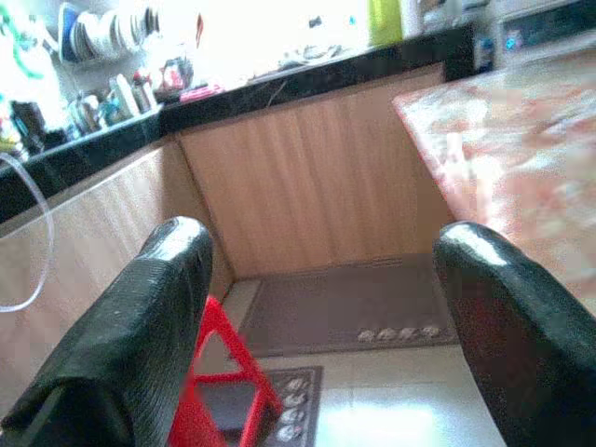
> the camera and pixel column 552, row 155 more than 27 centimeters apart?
yep
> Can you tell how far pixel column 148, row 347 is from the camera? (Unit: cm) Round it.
6
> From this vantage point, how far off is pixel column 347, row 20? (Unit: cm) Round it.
121
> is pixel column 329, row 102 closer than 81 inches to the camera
yep
